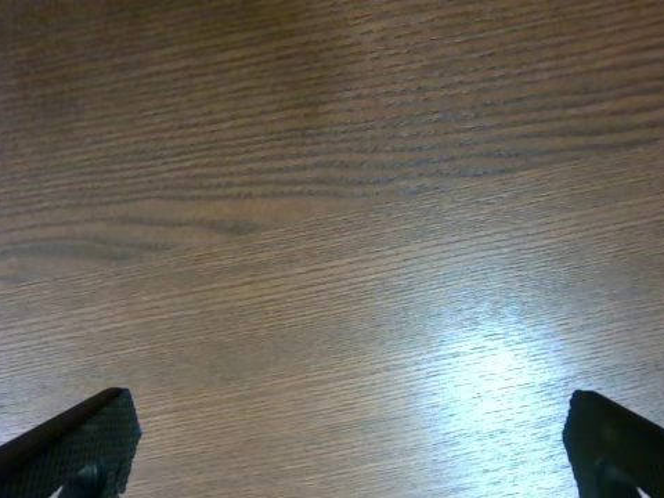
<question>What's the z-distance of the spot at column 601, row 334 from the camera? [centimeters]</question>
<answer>20.1 centimeters or so.</answer>
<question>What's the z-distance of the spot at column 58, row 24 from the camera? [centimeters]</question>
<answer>16.1 centimeters or so.</answer>
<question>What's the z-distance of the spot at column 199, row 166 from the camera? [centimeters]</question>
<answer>17.6 centimeters or so.</answer>
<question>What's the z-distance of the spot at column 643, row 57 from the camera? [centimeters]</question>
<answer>16.9 centimeters or so.</answer>
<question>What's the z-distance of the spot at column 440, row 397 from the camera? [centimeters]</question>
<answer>20.8 centimeters or so.</answer>
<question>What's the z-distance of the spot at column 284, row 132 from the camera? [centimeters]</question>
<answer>17.3 centimeters or so.</answer>
